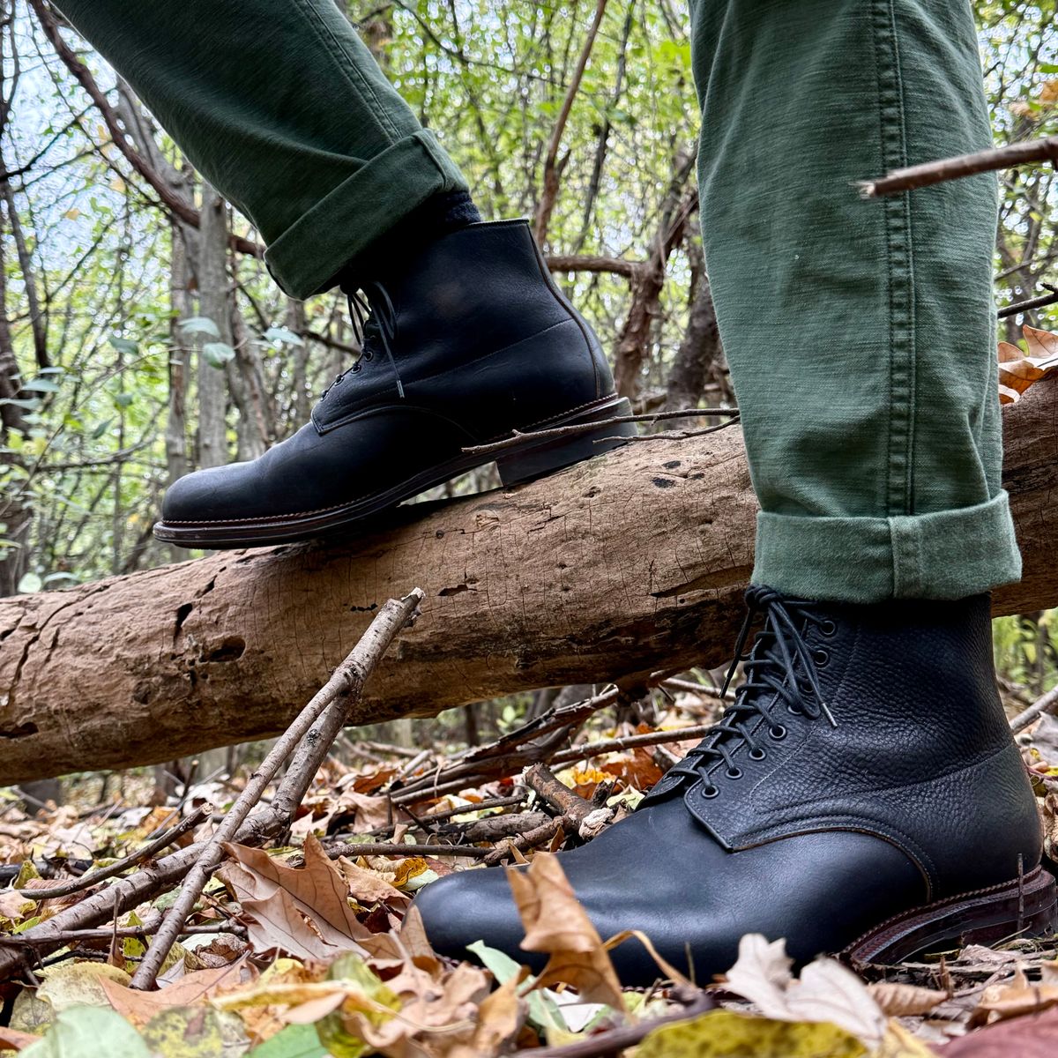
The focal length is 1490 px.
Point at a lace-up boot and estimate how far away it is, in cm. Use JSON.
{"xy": [421, 398], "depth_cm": 91.3}
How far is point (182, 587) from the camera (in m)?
1.06
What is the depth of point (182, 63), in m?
0.88
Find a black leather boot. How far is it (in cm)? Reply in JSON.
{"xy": [813, 809], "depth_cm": 67.7}
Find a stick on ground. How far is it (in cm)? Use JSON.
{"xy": [271, 763], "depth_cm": 69.0}
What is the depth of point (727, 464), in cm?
89.2
